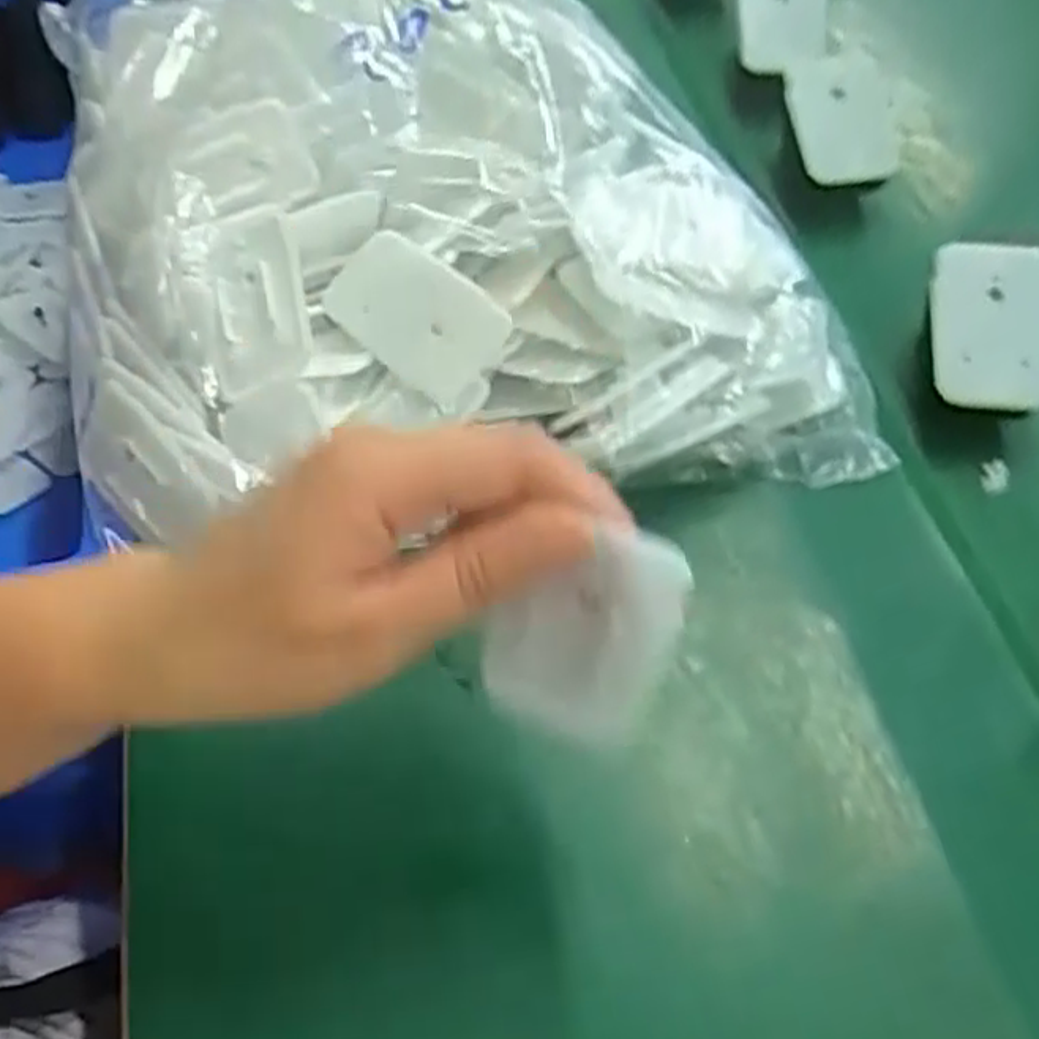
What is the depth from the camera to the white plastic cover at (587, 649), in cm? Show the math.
Edges: (621, 528), (539, 729)
Actual size across the line of sight ≈ 5.2 cm
Apparent size = sqrt((621 - 539)^2 + (729 - 528)^2) = 217 px
Focal length ≈ 1010 px
Distance from the camera = focal length * actual size / apparent size = 1010 * 5.2 / 217 = 24.2 cm
